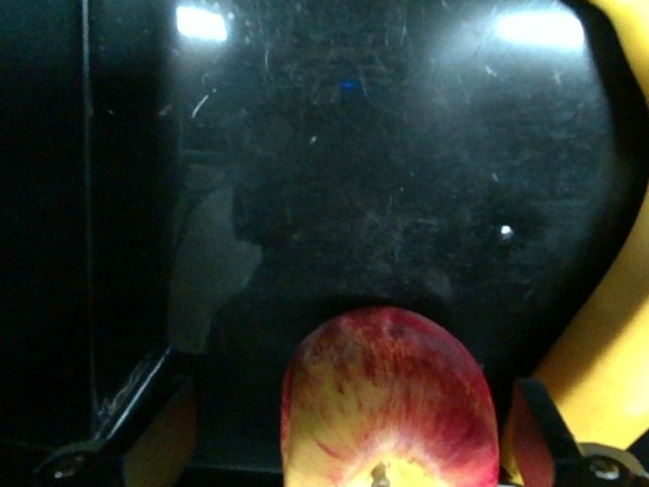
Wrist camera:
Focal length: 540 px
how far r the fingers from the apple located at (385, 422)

Approximately 2.5 cm

